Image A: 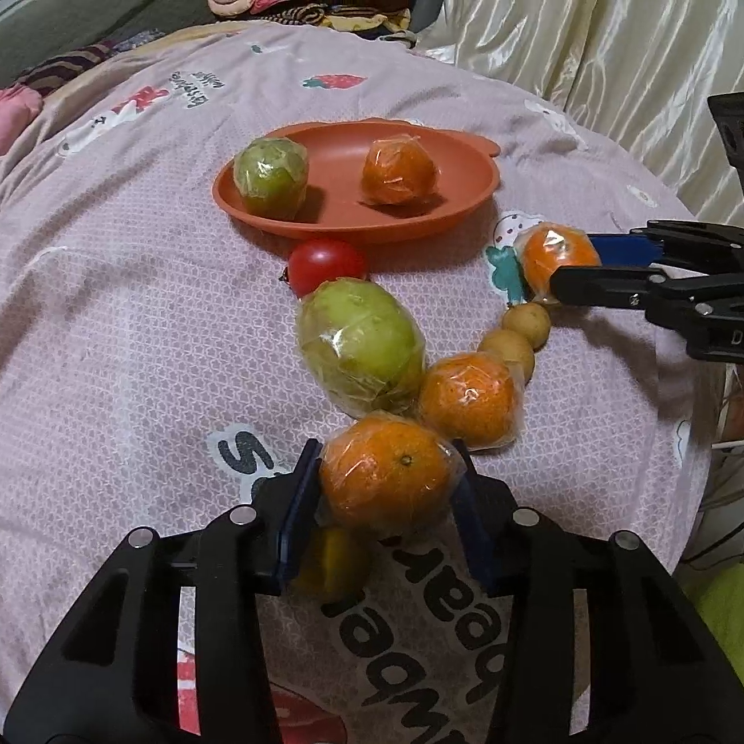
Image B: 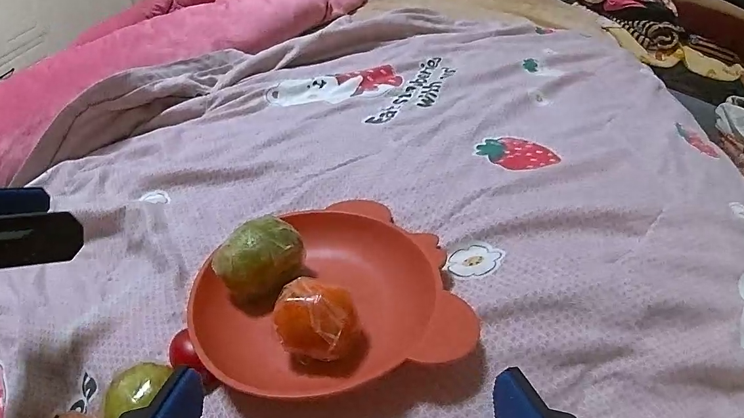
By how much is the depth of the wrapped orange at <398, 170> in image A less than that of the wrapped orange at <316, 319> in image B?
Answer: 2.9 centimetres
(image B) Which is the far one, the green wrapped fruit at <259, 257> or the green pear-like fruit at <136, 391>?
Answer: The green wrapped fruit
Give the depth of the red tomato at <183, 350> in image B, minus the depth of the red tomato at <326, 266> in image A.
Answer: 6.1 centimetres
